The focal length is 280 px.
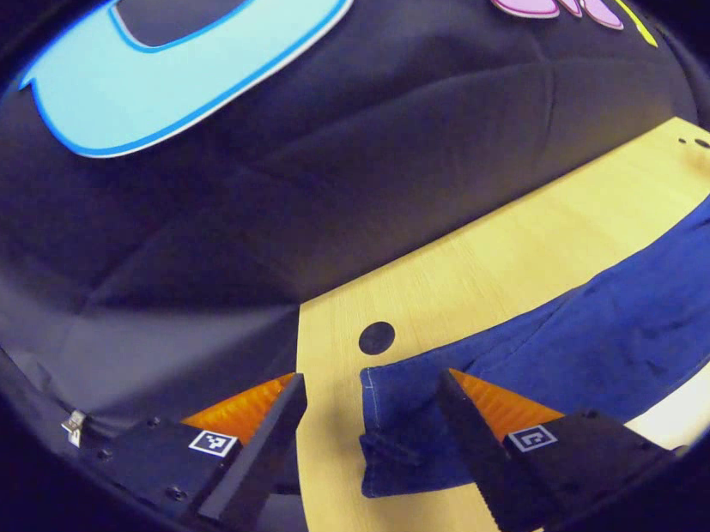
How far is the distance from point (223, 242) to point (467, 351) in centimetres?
28.3

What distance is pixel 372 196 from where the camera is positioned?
26.7 centimetres

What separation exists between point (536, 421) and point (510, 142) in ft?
0.96

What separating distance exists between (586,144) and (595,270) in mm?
218

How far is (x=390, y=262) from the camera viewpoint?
0.41 m

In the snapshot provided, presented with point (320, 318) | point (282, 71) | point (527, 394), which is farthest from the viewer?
point (320, 318)

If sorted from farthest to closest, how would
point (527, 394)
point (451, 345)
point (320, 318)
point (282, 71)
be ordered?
point (320, 318), point (451, 345), point (527, 394), point (282, 71)

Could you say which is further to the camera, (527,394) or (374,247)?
(374,247)

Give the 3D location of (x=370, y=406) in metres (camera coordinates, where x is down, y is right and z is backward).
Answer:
(0.180, 0.016, -0.272)

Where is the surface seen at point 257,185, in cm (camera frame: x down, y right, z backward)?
(-7.8, -8.5, -21.8)

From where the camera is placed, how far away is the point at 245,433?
82mm

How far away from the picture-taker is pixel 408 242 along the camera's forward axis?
1.179ft

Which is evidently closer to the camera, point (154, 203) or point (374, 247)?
point (154, 203)

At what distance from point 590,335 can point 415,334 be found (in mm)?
199

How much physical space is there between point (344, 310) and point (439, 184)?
0.771 feet

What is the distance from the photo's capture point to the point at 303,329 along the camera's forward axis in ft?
1.36

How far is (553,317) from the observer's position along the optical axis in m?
0.22

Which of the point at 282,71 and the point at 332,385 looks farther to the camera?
the point at 332,385

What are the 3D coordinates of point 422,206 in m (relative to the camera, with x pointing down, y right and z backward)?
(-0.077, 0.077, -0.299)

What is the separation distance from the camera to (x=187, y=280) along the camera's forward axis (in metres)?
0.29

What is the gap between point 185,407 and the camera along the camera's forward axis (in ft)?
1.06

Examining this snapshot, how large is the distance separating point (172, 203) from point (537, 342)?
37.6cm

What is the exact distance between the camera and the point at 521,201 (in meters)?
0.34
